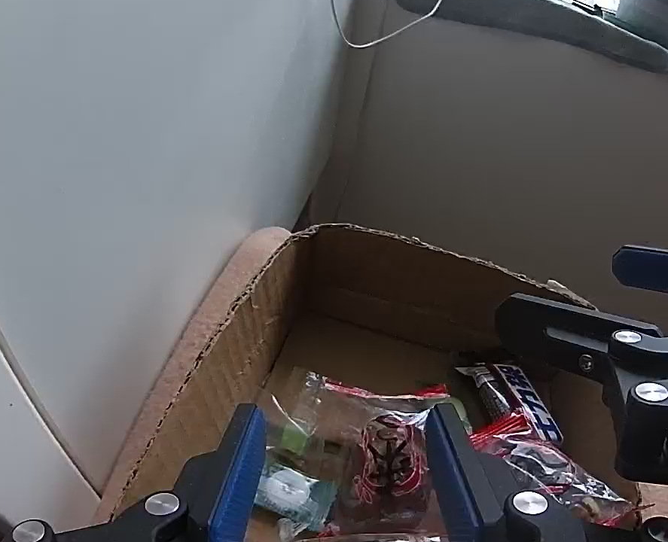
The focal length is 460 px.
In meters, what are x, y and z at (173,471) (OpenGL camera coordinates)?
(-0.056, -0.068, -0.142)

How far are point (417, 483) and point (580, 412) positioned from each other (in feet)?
0.330

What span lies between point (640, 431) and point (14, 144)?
0.159 meters

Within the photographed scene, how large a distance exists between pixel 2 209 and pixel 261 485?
0.146 metres

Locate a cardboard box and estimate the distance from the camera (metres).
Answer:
(235, 323), 0.183 metres

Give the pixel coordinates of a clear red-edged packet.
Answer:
[389, 459]

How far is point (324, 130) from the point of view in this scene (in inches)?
23.42

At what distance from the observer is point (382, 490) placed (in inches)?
6.37

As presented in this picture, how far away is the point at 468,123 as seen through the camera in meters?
0.646

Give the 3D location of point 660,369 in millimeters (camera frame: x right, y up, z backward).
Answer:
(73, -21, -83)

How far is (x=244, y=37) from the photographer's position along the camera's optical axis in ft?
0.798

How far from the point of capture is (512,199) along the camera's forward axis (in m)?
0.699

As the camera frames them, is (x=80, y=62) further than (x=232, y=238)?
No

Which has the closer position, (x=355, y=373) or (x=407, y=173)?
(x=355, y=373)

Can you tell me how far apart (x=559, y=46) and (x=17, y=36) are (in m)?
0.655

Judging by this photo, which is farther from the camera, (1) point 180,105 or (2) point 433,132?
(2) point 433,132

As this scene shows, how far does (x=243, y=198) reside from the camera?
331 millimetres

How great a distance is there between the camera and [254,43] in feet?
0.856

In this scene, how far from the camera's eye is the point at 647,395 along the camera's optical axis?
0.071 meters
